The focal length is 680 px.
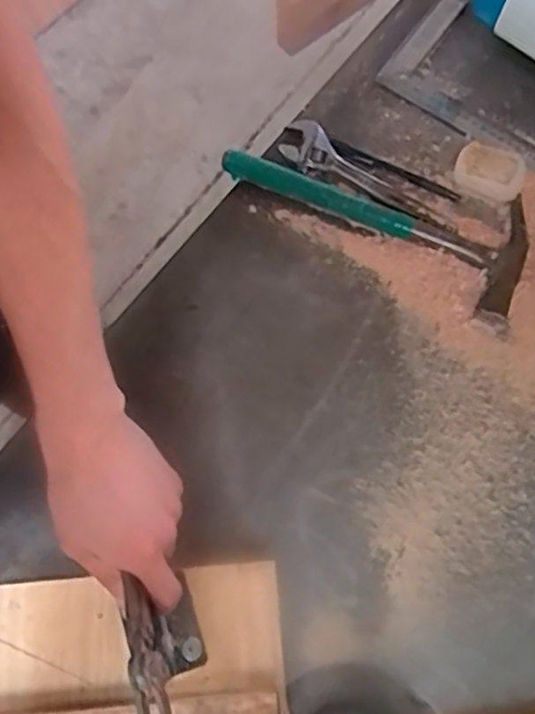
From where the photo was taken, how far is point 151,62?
182.1cm

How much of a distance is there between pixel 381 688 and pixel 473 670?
3.01 inches

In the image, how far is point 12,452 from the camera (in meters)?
0.59

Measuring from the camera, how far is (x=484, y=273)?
0.62 m

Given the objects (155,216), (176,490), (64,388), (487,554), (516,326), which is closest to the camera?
(64,388)

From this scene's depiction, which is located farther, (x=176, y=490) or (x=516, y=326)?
(x=516, y=326)

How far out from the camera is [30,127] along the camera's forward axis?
1.050ft

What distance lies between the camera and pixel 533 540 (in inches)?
21.99

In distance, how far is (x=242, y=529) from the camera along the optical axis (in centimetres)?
56.0

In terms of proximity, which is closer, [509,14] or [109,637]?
[109,637]

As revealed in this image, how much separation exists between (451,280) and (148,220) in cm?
113.9

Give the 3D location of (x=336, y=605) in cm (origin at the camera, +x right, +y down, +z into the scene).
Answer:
(5.6, 20.2, 54.3)

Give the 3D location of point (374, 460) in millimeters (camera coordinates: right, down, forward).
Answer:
(93, 90, 583)

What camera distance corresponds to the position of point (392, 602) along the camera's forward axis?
1.788ft

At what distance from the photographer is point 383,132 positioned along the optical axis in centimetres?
69.6

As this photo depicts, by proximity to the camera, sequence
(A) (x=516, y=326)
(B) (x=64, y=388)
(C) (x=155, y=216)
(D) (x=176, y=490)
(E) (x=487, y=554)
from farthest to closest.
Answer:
(C) (x=155, y=216) → (A) (x=516, y=326) → (E) (x=487, y=554) → (D) (x=176, y=490) → (B) (x=64, y=388)

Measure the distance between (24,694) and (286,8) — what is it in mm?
658

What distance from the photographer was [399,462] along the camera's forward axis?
581 mm

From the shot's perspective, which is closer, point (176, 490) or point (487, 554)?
point (176, 490)

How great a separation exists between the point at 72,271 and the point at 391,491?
1.093 ft

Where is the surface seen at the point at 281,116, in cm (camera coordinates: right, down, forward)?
(3.4, -59.1, 168.6)

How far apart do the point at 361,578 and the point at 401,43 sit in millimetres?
542

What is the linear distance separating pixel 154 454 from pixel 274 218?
0.30 meters
